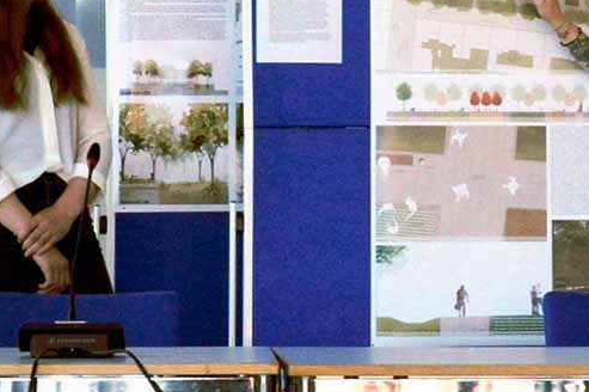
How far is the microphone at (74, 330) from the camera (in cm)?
564.0
